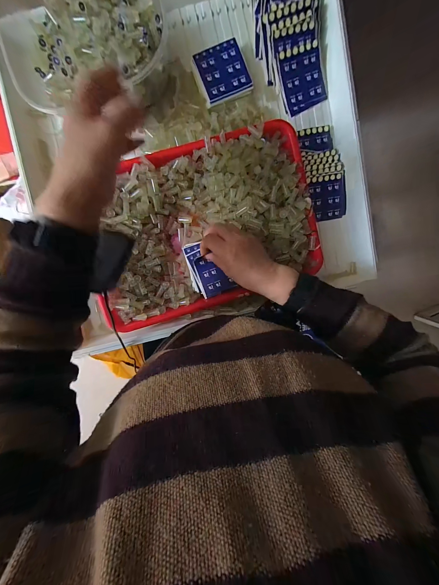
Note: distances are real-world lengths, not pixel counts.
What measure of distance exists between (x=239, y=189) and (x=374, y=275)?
11.76 inches

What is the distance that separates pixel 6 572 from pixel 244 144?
46.6cm

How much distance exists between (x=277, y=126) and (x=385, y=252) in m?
1.762

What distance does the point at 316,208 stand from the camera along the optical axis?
426 millimetres

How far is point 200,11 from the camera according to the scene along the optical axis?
395 millimetres

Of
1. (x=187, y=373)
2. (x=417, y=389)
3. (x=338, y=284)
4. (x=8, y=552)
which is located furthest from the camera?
(x=338, y=284)

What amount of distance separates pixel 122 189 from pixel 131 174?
2.8 centimetres

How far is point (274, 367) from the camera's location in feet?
0.685

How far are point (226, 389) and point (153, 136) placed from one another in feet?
1.393

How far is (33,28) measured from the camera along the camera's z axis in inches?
13.91

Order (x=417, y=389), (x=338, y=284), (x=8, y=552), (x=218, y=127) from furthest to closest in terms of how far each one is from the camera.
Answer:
(x=338, y=284), (x=218, y=127), (x=417, y=389), (x=8, y=552)

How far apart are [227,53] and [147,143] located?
0.199m

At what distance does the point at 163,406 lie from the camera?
0.183m

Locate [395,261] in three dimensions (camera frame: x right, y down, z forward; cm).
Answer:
(126.9, -22.2, 161.4)

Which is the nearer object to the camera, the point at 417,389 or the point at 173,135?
the point at 417,389

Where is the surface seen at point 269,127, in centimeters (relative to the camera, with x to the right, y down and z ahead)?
(8.1, -27.1, 36.7)

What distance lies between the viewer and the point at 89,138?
0.703 ft

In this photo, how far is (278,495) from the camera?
0.133 meters

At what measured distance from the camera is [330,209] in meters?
0.432

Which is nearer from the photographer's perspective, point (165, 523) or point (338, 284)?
point (165, 523)

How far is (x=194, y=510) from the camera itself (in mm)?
129

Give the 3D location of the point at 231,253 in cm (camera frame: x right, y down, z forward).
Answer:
(1.7, -5.5, 31.7)

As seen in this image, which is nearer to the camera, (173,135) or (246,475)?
(246,475)
